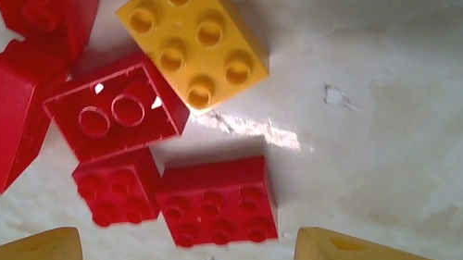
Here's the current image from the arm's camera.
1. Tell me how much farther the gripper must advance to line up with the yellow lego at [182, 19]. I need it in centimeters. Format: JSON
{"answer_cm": 5.2}
